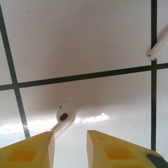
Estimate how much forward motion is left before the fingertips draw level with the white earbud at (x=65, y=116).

2.6 centimetres.

